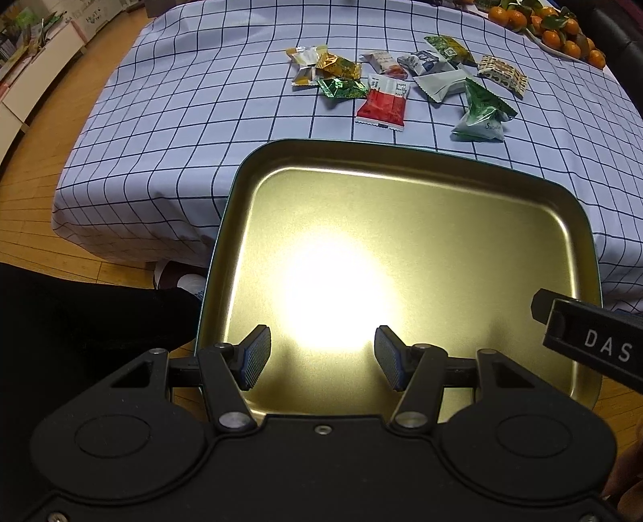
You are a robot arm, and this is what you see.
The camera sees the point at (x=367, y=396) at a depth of 19.5 cm.
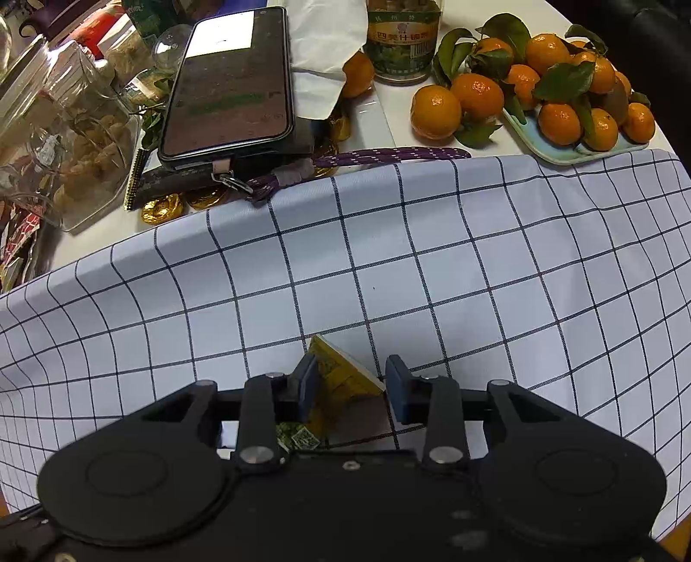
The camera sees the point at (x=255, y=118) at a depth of 15.2 cm.
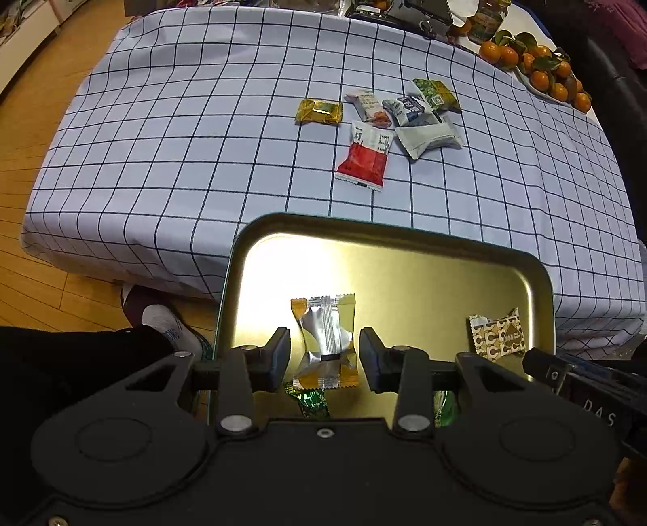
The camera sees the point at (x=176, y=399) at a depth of 6.4 cm.
